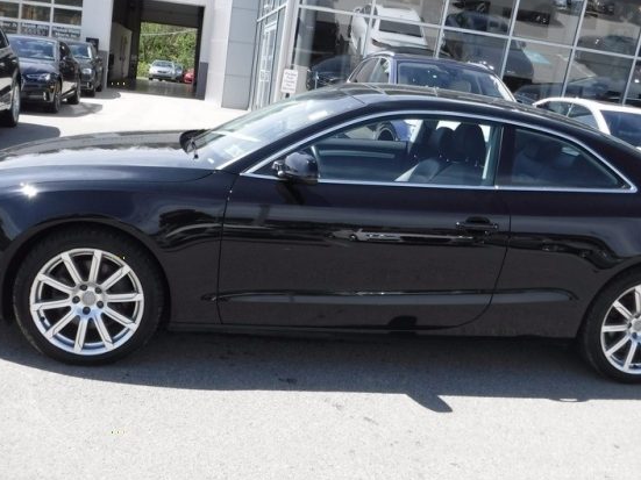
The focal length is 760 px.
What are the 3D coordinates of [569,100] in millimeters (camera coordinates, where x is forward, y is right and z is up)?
(10536, 3525, 1975)

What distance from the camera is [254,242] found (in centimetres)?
390

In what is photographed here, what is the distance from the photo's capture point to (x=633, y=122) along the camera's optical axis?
9.64m

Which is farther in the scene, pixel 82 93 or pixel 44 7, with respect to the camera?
pixel 44 7

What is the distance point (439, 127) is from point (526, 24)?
51.1ft

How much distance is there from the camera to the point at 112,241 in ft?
12.5

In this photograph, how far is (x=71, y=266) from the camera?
3839mm

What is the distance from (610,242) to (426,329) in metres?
1.18

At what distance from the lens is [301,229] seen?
393 cm

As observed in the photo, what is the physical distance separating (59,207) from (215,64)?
76.7 ft

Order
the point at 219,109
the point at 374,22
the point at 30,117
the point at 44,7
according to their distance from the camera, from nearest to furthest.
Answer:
the point at 30,117
the point at 374,22
the point at 219,109
the point at 44,7

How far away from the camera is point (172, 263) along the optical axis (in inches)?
152

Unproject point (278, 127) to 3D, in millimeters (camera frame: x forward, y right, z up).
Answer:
(4367, -242, 654)

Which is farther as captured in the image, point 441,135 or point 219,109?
point 219,109

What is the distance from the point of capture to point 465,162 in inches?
168

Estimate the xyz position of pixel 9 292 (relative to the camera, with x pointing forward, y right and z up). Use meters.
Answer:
(3.91, -1.57, -0.26)

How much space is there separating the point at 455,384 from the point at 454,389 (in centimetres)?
8

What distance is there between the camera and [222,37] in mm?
25266

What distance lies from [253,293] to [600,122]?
7004 mm

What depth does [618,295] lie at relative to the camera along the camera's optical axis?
438 centimetres

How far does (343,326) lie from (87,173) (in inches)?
61.0

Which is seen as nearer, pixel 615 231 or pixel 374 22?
pixel 615 231

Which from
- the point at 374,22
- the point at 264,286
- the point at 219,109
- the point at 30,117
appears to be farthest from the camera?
the point at 219,109
